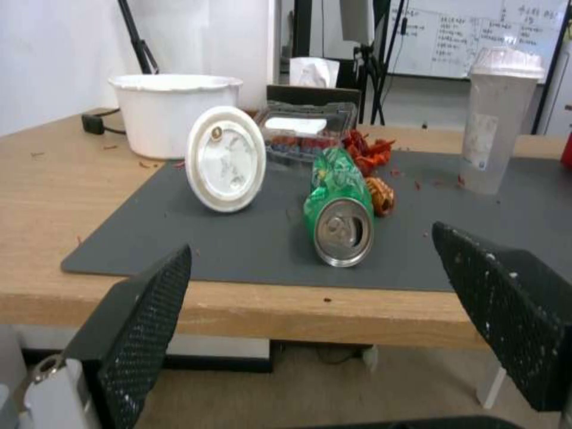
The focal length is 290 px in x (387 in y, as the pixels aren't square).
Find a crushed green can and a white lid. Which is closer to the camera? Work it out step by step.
Crushed green can: pixel (338, 209), depth ~ 25.5 cm
White lid: pixel (225, 159), depth ~ 32.3 cm
Comparison: 25.5 < 32.3
Answer: crushed green can
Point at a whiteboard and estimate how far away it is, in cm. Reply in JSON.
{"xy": [447, 31], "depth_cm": 230.8}
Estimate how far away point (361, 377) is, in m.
1.156
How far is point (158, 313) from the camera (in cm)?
9.0
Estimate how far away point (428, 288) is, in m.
0.251
